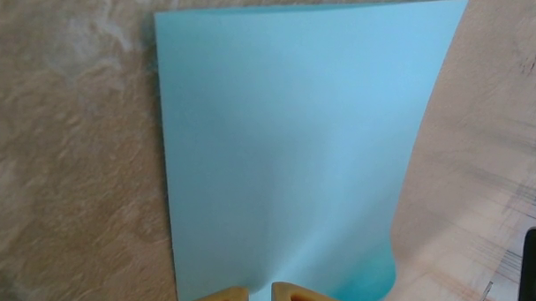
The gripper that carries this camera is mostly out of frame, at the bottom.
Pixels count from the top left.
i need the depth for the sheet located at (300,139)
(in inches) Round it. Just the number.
3

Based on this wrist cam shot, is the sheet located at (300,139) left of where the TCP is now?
no

